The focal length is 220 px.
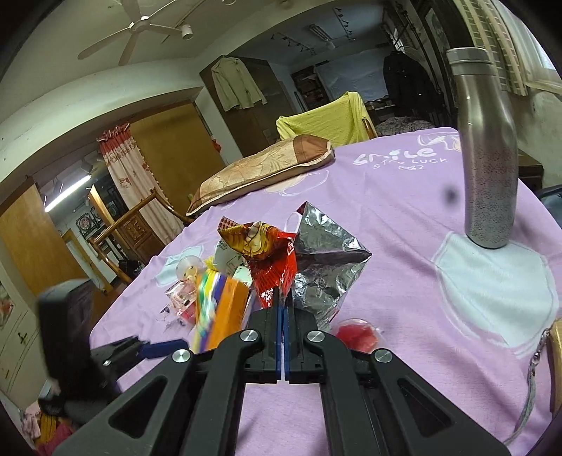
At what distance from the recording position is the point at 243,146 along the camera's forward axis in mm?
2459

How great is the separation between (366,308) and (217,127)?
9.230 ft

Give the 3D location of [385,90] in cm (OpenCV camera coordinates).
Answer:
(216.7, -312.9, 337.5)

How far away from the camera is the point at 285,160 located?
2.174 feet

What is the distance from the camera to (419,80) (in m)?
1.348

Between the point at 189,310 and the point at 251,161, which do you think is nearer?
the point at 189,310

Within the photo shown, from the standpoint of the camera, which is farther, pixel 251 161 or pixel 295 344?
pixel 251 161

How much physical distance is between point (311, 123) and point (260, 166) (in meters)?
0.701

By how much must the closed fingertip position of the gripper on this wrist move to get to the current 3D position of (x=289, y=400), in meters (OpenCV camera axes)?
(0.004, 0.095, 0.011)

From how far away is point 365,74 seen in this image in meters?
3.347

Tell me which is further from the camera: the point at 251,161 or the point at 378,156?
the point at 251,161

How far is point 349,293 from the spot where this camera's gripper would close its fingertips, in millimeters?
109

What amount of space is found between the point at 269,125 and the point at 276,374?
9.010 feet

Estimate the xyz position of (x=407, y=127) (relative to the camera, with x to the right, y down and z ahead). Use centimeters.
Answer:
(147.1, -131.3, 198.4)

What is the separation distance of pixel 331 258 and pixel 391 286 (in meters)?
0.109

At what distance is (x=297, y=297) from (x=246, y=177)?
655 mm

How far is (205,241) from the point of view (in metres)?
0.524

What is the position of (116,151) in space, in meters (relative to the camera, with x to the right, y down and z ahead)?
(-1.529, -0.804, 1.420)

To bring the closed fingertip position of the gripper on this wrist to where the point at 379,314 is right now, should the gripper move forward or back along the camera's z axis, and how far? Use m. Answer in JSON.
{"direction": "forward", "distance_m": 0.045}

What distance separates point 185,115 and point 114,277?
3.639 meters

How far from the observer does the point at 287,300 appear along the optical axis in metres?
0.107

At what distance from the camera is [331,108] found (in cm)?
108.2

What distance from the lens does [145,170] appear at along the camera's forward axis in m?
1.705

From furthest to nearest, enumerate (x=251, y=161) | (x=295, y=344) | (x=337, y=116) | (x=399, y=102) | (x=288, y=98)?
(x=288, y=98) > (x=399, y=102) > (x=337, y=116) > (x=251, y=161) > (x=295, y=344)

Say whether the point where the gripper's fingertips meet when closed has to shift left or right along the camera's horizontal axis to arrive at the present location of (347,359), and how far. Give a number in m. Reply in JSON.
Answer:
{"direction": "right", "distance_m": 0.021}

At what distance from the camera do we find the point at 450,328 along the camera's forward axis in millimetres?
123

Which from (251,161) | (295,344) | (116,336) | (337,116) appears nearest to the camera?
(295,344)
